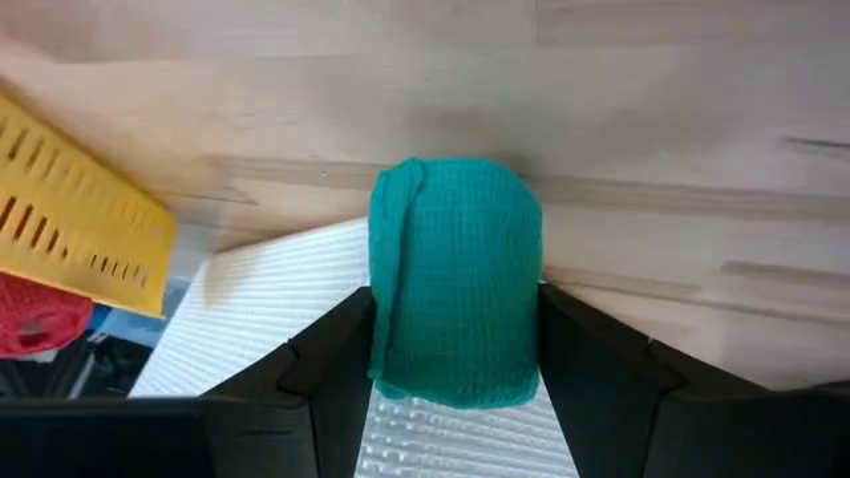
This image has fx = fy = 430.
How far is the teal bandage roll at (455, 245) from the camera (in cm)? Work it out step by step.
True size ~ 5.7 cm
Endpoints: (455, 159), (455, 406)
Size in the image = 406 - 159 = 247 px
Depth = focal length * true size / size in the image = 430 * 5.7 / 247 = 9.9 cm
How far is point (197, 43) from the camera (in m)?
0.103
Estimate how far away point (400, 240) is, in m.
0.101
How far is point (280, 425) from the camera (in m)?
0.045
